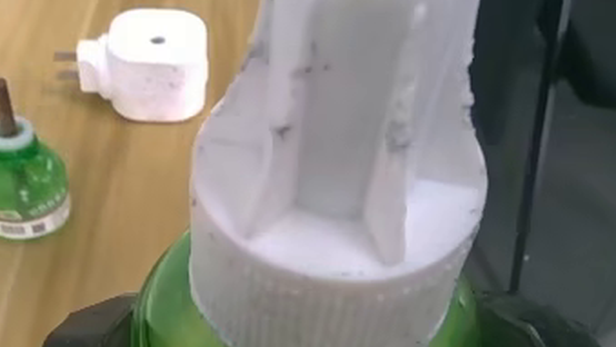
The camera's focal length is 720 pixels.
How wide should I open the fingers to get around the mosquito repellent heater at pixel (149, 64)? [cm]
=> 7.5
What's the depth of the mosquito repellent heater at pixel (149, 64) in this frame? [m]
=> 0.388
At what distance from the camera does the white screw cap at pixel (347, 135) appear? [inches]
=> 2.2
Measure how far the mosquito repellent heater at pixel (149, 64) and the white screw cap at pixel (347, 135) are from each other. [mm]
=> 349
